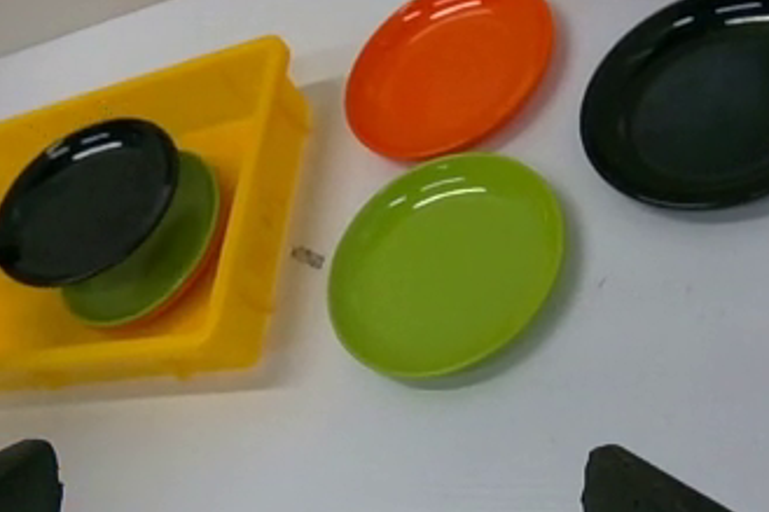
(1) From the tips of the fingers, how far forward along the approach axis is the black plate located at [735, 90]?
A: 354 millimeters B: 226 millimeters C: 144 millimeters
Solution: A
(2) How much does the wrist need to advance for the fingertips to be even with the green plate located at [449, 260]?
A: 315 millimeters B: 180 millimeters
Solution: A
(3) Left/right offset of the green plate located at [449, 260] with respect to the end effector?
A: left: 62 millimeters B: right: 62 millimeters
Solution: B
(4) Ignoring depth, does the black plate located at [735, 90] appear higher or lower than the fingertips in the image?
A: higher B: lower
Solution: A
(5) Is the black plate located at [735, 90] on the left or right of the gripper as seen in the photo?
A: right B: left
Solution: A
